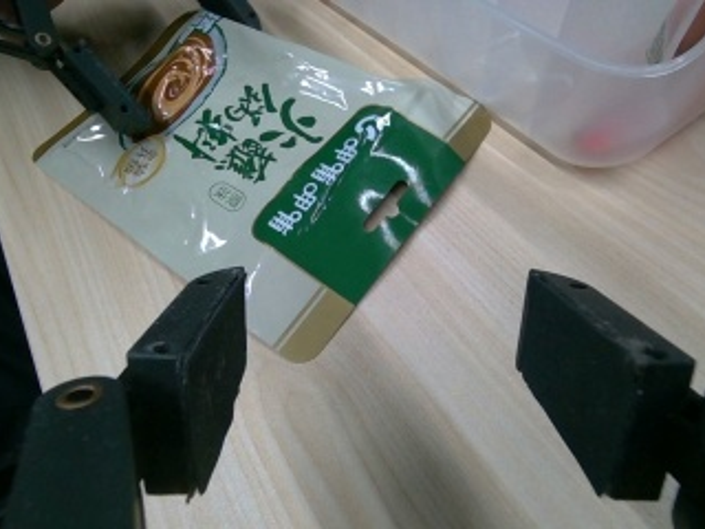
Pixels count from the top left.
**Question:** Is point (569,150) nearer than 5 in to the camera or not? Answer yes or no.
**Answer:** No.

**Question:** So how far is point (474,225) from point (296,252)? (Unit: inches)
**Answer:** Approximately 2.5 in.

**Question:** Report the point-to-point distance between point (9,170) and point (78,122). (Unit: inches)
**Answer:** Approximately 1.6 in.

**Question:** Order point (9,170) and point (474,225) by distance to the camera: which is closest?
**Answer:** Point (474,225).

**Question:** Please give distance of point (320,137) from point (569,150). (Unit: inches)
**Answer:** Approximately 3.7 in.

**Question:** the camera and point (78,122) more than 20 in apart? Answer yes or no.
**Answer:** No.

